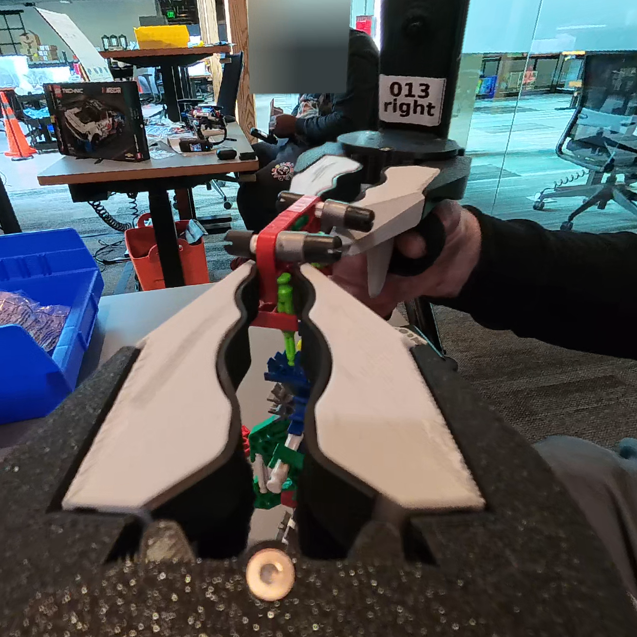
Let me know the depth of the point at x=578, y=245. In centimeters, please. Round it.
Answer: 36 cm
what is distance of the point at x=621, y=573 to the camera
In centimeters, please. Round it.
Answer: 34 cm
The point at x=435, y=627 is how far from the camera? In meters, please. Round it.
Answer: 0.05 m
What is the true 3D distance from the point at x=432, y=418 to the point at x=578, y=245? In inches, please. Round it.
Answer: 14 in
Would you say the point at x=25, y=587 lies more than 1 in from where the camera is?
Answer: yes
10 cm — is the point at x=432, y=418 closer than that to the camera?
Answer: yes
